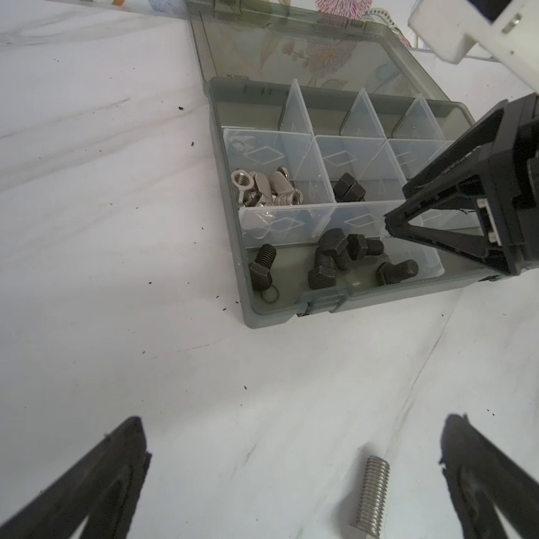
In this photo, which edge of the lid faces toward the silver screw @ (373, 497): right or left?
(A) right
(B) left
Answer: (A) right
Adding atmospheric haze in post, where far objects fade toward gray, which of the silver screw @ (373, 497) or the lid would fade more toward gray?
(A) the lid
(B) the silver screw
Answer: (A) the lid
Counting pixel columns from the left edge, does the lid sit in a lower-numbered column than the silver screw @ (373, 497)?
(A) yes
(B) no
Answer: (A) yes
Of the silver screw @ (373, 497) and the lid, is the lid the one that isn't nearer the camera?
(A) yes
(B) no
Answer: (A) yes
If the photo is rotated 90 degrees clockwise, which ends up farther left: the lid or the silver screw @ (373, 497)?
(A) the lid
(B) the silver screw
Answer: (B) the silver screw
